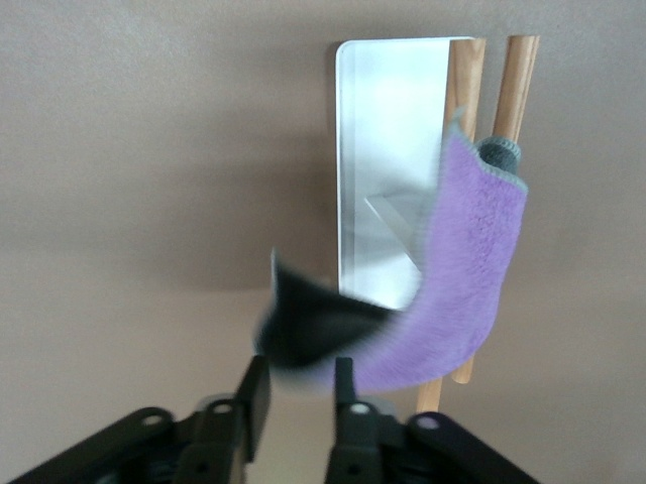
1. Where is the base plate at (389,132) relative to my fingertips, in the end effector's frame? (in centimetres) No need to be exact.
Right by 6cm; up by 14cm; forward by 15cm.
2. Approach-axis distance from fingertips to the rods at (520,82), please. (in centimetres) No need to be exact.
5cm.
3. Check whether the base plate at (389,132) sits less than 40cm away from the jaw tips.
Yes.
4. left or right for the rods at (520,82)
Right.
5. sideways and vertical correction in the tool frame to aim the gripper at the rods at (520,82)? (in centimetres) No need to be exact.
Right by 11cm; up by 14cm.
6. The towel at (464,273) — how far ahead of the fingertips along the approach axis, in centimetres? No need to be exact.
4cm.
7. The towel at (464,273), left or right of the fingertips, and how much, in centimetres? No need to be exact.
Right by 8cm.
